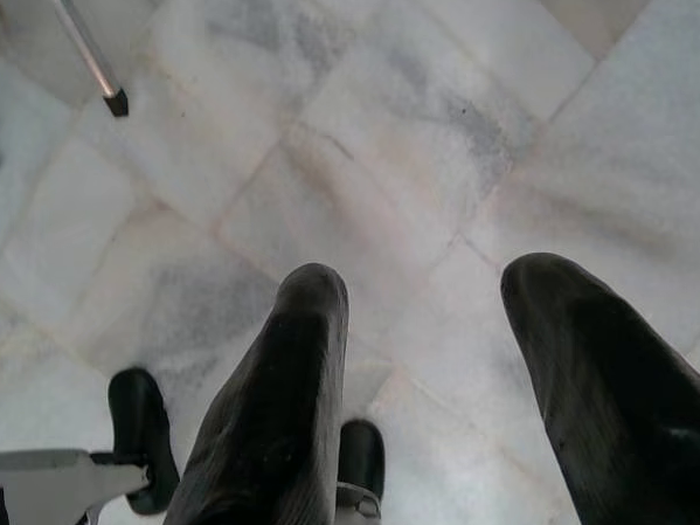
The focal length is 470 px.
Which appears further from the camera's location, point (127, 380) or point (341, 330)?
point (127, 380)

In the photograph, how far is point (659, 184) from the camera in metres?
0.63

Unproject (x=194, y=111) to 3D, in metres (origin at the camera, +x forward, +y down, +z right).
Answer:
(0.680, -0.219, -0.226)

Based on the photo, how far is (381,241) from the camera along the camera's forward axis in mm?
647

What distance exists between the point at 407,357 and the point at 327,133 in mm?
329

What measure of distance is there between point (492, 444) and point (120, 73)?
74.7 centimetres

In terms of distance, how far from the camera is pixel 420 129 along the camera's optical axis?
653 millimetres

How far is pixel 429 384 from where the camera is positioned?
628mm

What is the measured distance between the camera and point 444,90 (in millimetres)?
654

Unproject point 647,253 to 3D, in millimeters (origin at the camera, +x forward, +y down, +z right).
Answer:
(624, -12, 401)

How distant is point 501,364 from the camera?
62.3cm

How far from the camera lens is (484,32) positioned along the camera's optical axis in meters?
0.66

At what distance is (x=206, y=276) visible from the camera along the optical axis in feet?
2.17

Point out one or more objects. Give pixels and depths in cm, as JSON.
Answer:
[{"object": "tiled floor", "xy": [448, 126], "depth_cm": 65.0}]

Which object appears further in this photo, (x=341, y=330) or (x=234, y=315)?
(x=234, y=315)

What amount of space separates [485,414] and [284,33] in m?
0.60

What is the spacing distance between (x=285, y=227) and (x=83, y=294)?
1.008 feet
